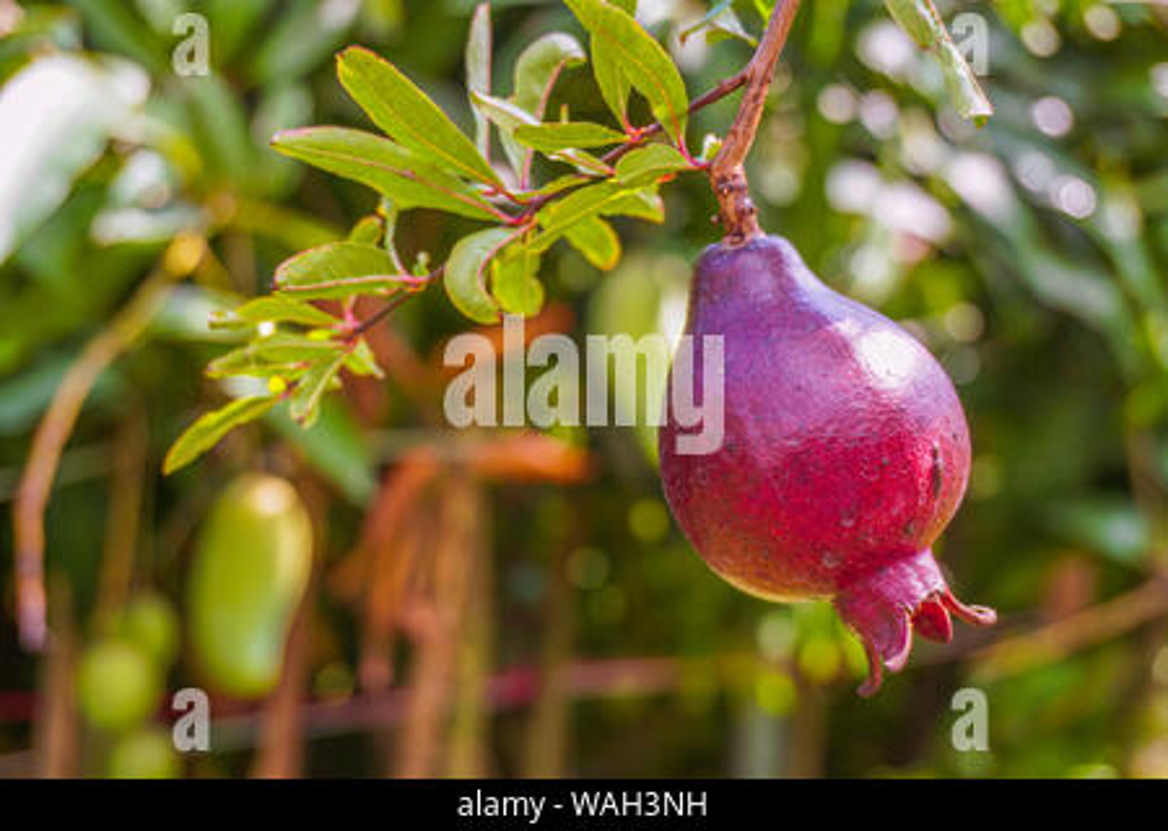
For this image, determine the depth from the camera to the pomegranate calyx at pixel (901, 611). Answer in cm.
Approximately 40.8 cm.

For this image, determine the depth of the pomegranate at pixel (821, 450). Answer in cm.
Approximately 40.7 cm.

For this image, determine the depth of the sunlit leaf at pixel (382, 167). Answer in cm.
Approximately 43.1 cm.

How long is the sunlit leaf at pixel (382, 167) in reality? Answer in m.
I'd say 0.054 m.

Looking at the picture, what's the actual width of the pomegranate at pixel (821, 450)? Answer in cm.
Close to 6.8 cm.

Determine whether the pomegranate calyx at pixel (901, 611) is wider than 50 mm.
no

